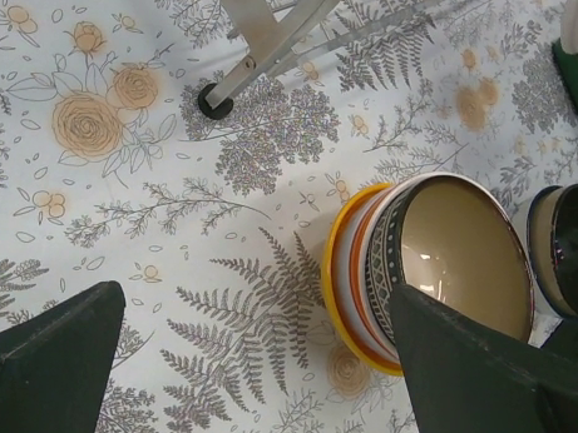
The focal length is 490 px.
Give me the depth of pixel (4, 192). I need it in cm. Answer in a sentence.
Pixel (4, 192) sits 24.8cm from the camera.
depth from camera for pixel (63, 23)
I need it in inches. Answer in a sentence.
The camera is separated from pixel (63, 23) by 11.2in.
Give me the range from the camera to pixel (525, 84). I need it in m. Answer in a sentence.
The distance between the lens and pixel (525, 84) is 0.561m.
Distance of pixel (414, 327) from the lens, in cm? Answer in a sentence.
From the viewpoint of this photo, pixel (414, 327) is 12.9cm away.
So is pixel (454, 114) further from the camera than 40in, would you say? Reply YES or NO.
NO
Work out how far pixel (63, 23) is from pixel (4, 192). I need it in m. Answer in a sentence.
The real-world distance between pixel (63, 23) and pixel (4, 192) is approximately 0.109m.
